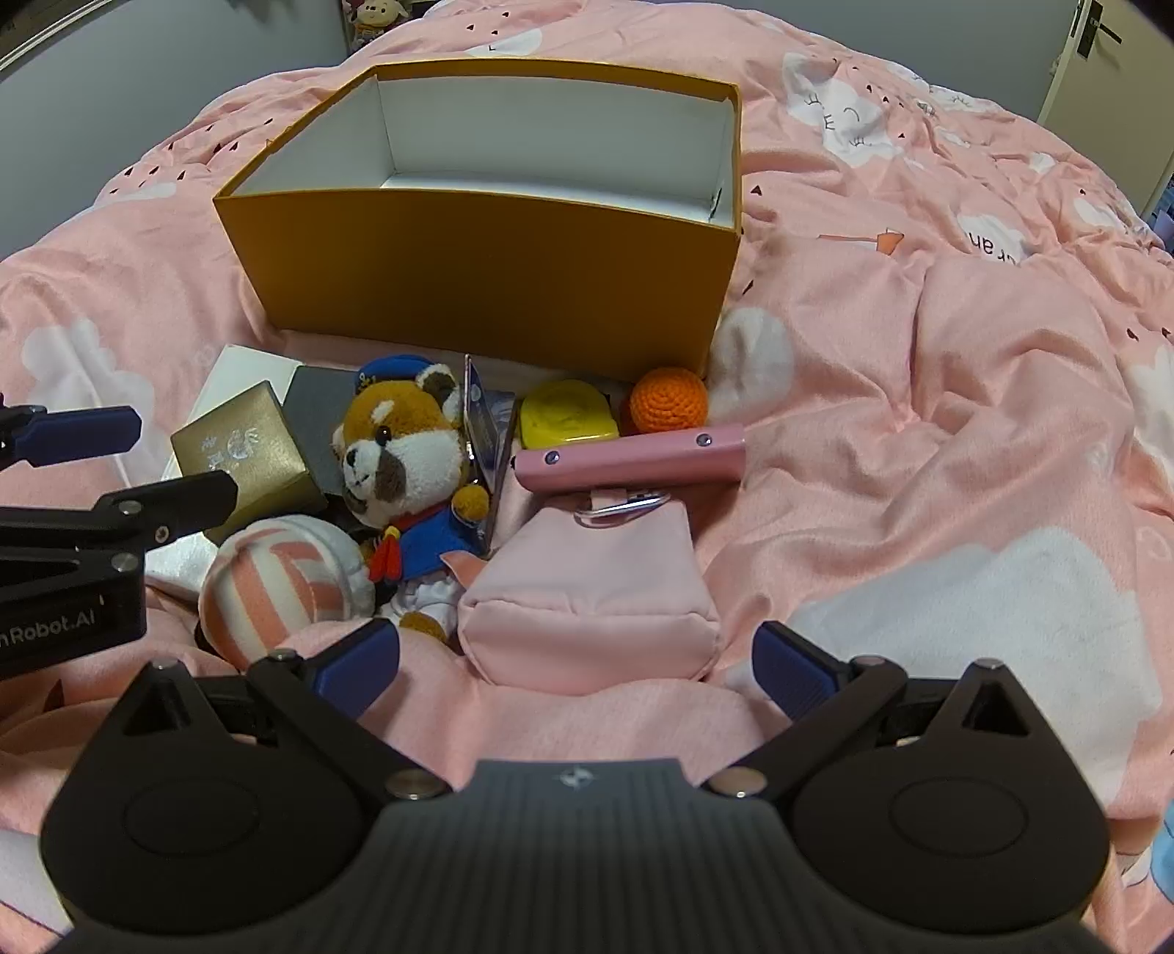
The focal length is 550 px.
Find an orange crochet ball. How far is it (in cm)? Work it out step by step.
Position in the image: (670, 398)
Opposite edges: (629, 403), (706, 395)
Apparent size = sqrt((706 - 629)**2 + (403 - 395)**2) = 77 px
Physical size ~ 4.1 cm
Distance = focal length * physical size / apparent size = 550 * 4.1 / 77 = 29.3 cm
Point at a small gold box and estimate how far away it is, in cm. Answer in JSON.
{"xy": [242, 439], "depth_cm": 21.5}
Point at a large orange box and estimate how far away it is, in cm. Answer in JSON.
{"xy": [552, 213], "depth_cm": 22.6}
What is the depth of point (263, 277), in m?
0.290
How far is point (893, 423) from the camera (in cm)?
24.4
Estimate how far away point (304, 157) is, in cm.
30.9
